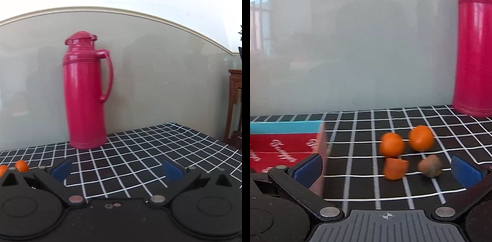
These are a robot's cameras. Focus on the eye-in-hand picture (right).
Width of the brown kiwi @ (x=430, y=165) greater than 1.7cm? Yes
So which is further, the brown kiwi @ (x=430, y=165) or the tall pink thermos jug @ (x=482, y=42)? The tall pink thermos jug
